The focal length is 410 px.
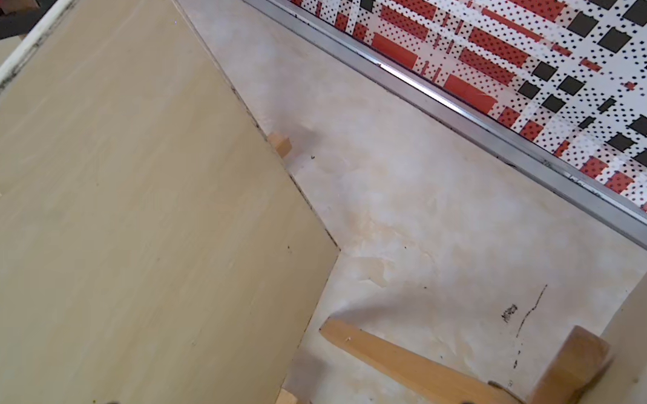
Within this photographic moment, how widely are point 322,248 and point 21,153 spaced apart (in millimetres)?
258

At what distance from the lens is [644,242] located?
49.6cm

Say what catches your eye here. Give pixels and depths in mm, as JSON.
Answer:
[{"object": "large pale plywood board", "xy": [49, 232], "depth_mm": 158}]

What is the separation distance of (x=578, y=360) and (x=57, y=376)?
230 millimetres

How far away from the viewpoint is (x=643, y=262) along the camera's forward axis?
0.48 meters

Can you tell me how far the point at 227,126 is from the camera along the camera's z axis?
235 mm

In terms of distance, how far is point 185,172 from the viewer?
21.4 cm

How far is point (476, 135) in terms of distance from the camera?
21.12 inches

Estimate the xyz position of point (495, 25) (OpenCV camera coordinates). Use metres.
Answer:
(0.186, -0.182, 0.469)

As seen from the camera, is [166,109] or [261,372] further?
[261,372]

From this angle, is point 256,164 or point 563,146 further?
point 563,146

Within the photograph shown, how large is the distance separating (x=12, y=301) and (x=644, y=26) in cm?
50.3

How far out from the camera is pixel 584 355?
0.614 feet

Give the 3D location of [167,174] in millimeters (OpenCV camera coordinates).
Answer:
(-82, -14, 204)

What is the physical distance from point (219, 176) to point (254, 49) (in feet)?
1.18

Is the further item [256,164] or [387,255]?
[387,255]

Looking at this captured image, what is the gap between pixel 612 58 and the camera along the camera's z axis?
16.81 inches

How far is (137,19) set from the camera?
0.17m
